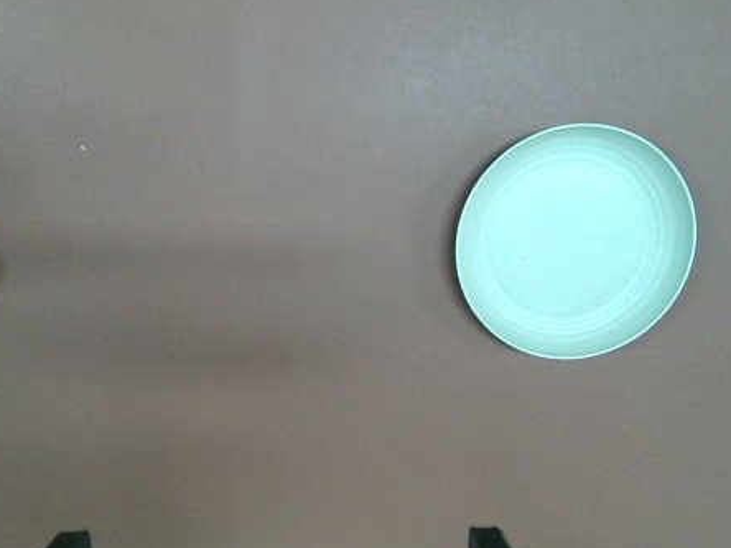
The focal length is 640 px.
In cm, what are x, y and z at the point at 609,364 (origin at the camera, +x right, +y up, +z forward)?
(24.8, -9.3, 66.2)

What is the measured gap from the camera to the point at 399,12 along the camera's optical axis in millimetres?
592

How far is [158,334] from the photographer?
65.3 centimetres

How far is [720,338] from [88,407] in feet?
2.174

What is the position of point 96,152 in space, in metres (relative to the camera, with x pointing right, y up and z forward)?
(-0.265, 0.120, 0.615)

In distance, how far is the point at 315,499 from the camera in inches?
27.24

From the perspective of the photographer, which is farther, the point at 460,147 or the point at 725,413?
the point at 725,413

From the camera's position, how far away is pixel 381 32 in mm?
595

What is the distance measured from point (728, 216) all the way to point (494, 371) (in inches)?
10.45

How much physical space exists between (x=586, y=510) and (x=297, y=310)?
0.385m

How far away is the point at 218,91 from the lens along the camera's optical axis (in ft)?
1.983

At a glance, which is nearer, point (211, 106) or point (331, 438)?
point (211, 106)

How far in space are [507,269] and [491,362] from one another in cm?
10.0

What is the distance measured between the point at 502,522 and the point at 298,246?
0.378 m

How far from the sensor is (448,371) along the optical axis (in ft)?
2.173

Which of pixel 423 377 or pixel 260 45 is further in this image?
pixel 423 377

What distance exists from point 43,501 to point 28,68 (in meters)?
0.471

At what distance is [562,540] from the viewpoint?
2.308 ft

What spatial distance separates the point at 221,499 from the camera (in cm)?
69.2

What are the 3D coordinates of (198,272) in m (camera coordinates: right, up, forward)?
(-0.170, 0.001, 0.640)

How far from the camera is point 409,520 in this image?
0.698 meters
